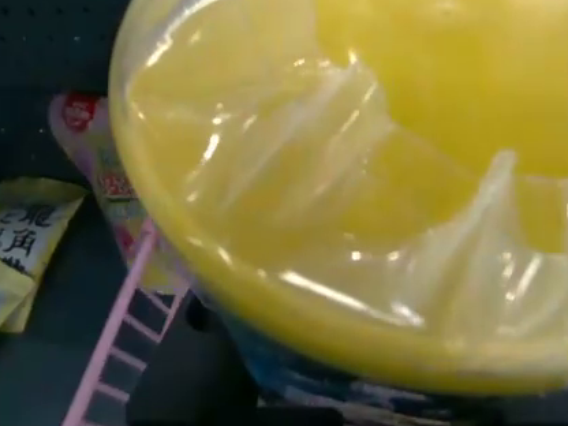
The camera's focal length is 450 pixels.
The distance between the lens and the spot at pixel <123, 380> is 451 millimeters.
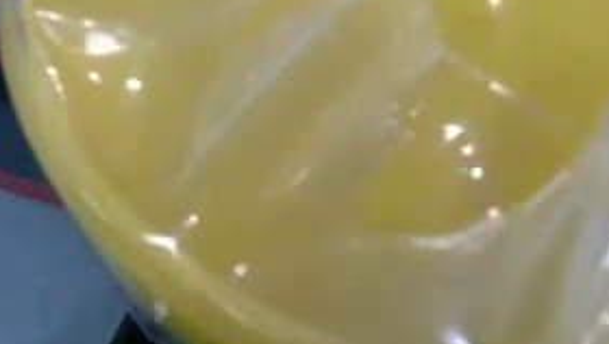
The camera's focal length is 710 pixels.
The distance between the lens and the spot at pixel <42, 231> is 1305 millimeters.
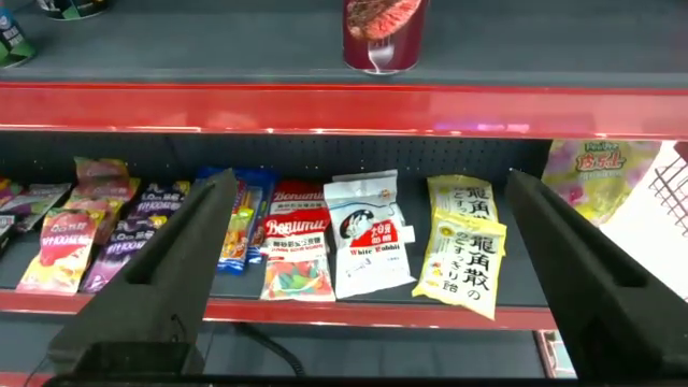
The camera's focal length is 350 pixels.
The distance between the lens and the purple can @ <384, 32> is 261 millimeters.
